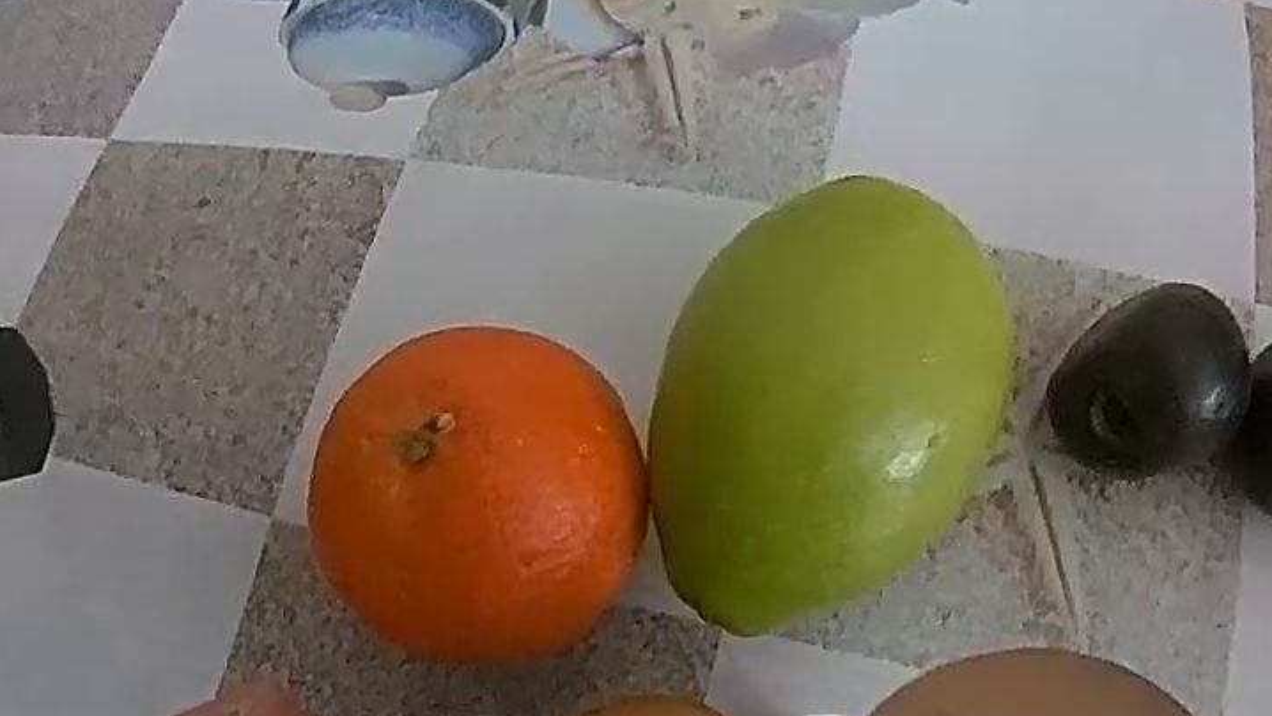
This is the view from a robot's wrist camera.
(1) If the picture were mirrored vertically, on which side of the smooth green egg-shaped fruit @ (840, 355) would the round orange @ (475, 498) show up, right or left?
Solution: Left.
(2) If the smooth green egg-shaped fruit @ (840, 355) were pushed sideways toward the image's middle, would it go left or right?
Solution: Left.
